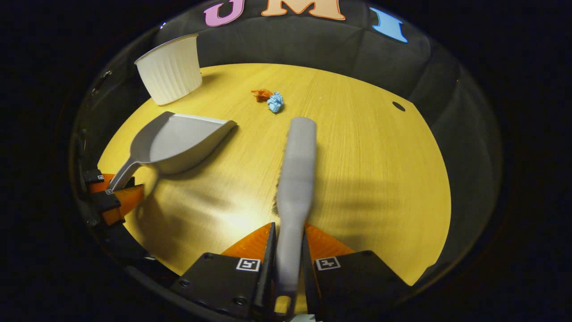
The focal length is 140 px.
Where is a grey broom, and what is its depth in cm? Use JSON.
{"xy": [297, 166], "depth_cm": 13.6}
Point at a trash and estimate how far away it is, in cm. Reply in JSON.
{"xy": [272, 101], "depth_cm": 26.2}
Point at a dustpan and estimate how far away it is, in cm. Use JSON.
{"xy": [174, 141], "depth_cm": 22.5}
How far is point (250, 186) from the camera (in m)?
0.187
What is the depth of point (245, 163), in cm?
20.5
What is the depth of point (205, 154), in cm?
19.9
